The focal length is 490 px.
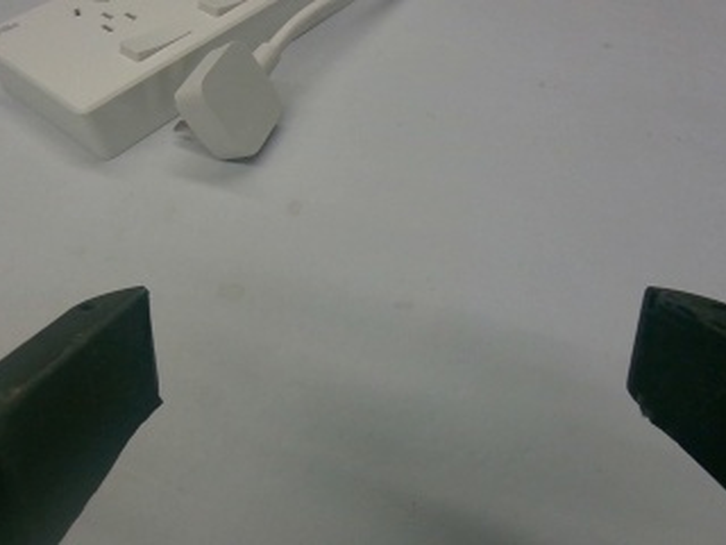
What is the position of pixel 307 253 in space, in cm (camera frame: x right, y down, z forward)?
(-2.0, -0.7, 17.9)

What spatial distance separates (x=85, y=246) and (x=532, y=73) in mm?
218

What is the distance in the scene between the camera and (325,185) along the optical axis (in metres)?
0.199

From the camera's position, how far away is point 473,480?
0.136 metres

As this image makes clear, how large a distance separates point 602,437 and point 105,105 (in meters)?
0.211

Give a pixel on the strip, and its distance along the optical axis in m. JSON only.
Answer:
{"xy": [91, 57], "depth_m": 0.204}

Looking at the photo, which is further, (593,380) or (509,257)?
(509,257)

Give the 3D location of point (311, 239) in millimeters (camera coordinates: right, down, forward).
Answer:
(-19, -12, 182)

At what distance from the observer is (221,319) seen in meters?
0.162

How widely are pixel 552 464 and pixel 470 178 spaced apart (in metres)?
0.113

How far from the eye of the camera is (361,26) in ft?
0.884

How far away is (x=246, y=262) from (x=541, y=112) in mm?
152

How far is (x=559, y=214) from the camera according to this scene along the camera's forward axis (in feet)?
0.634

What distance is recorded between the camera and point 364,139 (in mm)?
215

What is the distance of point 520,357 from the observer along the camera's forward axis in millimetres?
157

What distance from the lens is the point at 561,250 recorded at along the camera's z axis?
0.600 ft

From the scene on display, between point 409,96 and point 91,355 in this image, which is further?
point 409,96

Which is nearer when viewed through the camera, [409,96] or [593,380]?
[593,380]
